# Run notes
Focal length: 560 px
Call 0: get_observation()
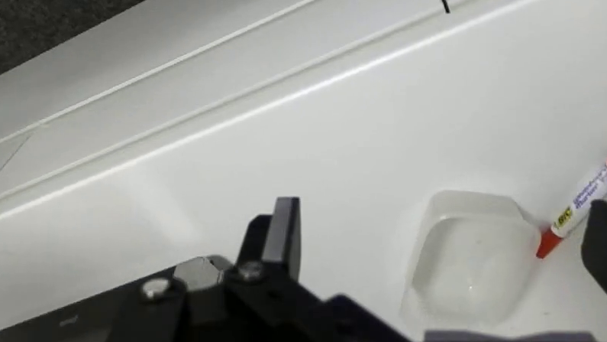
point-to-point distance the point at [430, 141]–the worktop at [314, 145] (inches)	4.1
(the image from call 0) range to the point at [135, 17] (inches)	44.9
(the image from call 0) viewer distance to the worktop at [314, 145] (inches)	19.9
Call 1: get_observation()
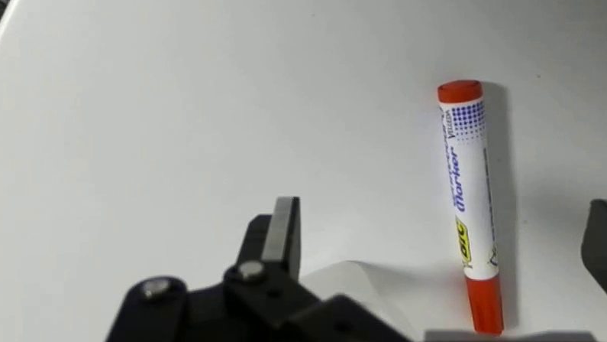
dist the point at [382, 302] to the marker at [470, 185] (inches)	3.1
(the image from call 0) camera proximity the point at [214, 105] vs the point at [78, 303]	point at [214, 105]
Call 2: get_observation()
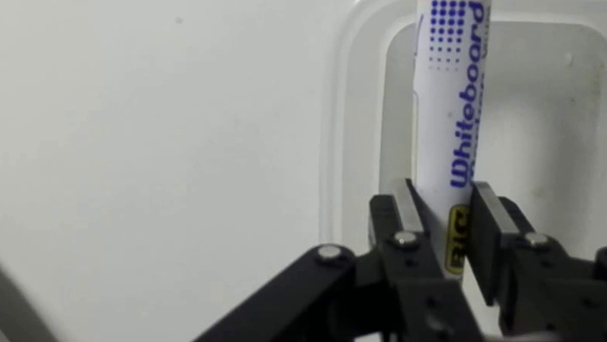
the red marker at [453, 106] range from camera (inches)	5.8
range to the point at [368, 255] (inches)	5.1
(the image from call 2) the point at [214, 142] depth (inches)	10.0
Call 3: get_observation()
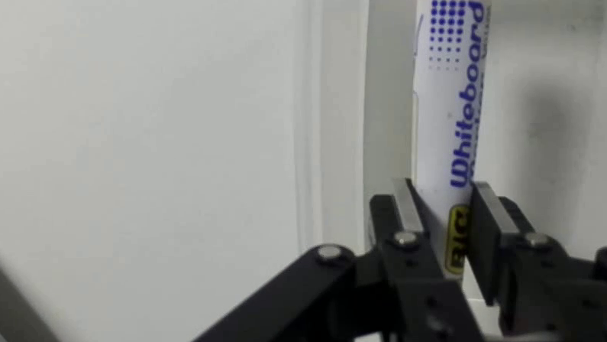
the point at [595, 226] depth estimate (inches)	8.7
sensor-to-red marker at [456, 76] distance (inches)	5.7
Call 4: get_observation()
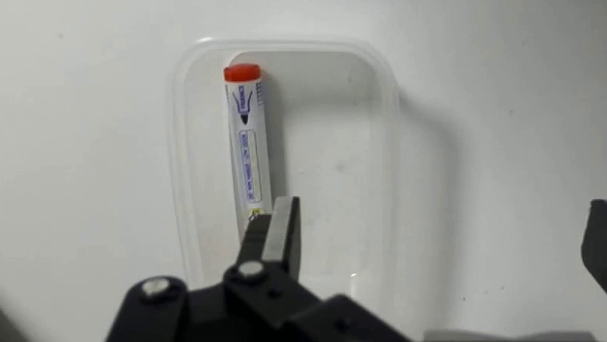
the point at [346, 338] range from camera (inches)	3.6
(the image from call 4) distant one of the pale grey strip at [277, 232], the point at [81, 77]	point at [81, 77]
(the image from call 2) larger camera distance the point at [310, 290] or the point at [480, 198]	point at [480, 198]
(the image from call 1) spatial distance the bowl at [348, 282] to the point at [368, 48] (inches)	4.7
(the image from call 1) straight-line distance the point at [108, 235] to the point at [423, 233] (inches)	6.1
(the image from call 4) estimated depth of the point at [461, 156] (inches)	12.4
